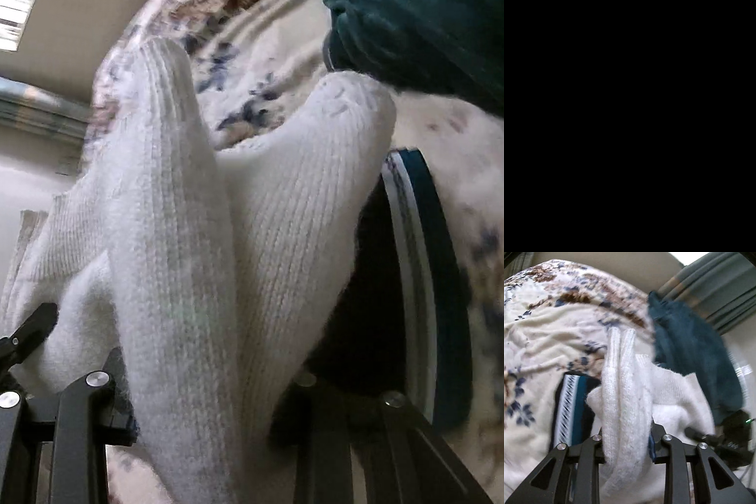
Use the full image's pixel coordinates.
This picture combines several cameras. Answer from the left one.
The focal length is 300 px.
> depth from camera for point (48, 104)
146.0 cm
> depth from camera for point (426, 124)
25.6 cm
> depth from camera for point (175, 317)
7.1 cm
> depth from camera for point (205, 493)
6.2 cm
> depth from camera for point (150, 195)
7.6 cm
